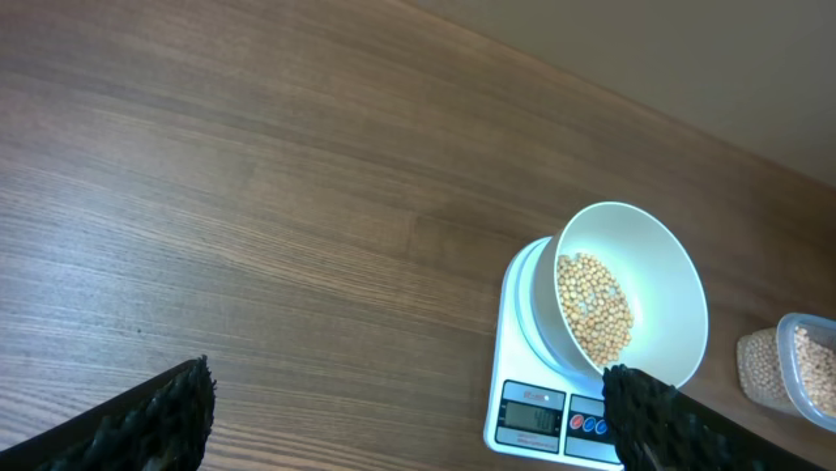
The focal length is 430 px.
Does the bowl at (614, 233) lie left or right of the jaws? Right for the bowl.
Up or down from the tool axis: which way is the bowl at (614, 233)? In the gripper's own frame, pointing straight at the bowl at (614, 233) requires the gripper to move down.
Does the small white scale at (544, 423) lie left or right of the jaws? Right for the small white scale.
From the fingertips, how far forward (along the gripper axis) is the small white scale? About 202 mm, forward only.
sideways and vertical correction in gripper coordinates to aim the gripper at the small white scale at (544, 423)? It's 114 mm to the right and 252 mm down.
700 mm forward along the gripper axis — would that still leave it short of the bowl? No
